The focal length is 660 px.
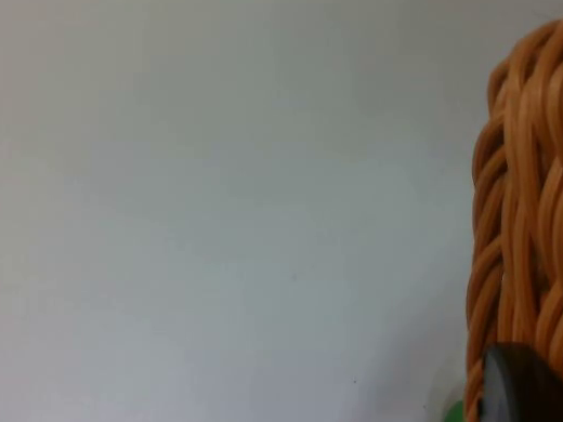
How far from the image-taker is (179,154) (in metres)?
0.325

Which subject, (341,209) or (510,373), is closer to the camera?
(510,373)

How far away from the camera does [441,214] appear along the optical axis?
394 millimetres

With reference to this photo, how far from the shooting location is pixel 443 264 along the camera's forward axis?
0.400 metres

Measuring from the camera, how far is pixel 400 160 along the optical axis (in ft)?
1.241

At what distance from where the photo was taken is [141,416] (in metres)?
0.334

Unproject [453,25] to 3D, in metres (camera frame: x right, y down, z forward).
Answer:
(0.099, -0.107, 0.382)

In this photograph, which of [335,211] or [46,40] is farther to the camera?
[335,211]

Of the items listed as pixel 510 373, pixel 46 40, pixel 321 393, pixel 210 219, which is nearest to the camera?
pixel 510 373

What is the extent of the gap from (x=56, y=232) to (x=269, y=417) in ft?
0.496

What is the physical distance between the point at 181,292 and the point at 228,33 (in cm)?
13.1

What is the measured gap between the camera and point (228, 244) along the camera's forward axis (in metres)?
0.341

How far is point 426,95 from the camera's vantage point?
0.380 meters

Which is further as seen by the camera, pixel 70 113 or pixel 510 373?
pixel 70 113

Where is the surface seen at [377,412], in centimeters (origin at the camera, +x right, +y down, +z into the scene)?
(5.6, 11.9, 39.3)

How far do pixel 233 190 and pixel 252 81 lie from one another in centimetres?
5.6

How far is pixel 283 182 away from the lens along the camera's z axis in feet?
1.147

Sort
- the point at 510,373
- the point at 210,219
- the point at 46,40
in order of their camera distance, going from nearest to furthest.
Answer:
the point at 510,373 < the point at 46,40 < the point at 210,219

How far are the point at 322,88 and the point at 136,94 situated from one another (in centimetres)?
9.8

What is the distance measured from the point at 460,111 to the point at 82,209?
8.72 inches

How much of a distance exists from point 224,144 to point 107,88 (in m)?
0.062

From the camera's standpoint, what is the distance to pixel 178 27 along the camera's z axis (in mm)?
317

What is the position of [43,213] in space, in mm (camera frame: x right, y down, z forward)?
(-107, 1, 303)
